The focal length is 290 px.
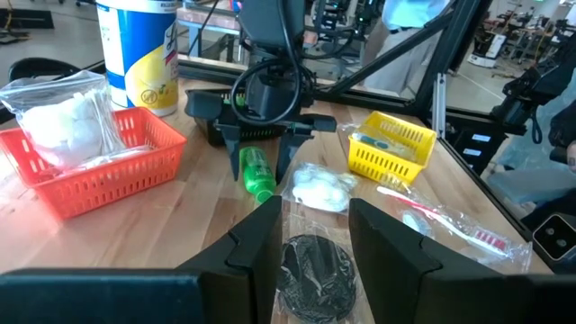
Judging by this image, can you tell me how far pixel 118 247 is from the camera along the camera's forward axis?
27.0 centimetres

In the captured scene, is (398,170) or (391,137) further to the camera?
(391,137)

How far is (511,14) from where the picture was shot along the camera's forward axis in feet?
13.393

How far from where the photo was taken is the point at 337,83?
69.1 centimetres

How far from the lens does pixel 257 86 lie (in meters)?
0.305

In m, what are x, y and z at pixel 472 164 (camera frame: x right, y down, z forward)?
(0.482, -0.001, 0.763)

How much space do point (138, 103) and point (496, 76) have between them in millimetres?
5122

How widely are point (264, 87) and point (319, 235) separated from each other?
0.171 m

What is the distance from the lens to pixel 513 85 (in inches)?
28.04

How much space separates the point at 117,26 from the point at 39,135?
19.4cm

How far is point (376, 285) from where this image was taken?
0.081 meters

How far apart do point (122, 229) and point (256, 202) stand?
0.471 ft

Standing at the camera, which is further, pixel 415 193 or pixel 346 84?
pixel 346 84

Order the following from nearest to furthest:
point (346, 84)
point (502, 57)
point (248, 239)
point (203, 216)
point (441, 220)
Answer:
point (248, 239) → point (203, 216) → point (441, 220) → point (346, 84) → point (502, 57)

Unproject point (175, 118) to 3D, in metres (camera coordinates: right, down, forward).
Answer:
(-0.198, -0.080, 0.504)

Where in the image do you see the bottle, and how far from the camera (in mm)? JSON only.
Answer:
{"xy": [257, 173], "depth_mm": 363}

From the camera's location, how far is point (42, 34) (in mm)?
3447

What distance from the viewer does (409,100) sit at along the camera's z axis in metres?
0.726
